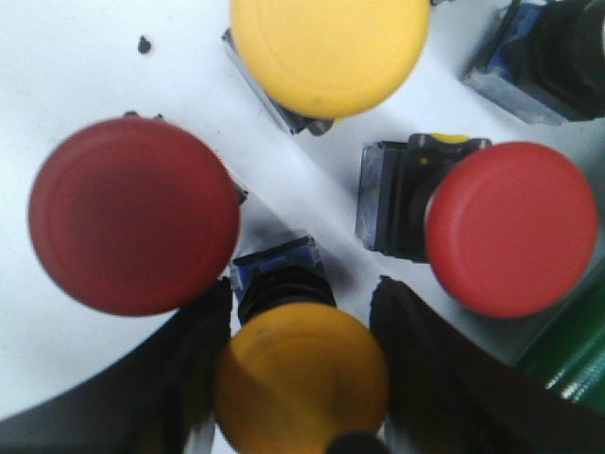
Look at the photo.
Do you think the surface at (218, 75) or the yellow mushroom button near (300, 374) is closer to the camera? The yellow mushroom button near (300, 374).
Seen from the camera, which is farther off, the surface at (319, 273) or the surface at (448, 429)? The surface at (319, 273).
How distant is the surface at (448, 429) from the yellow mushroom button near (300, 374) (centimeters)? 3.1 centimeters.
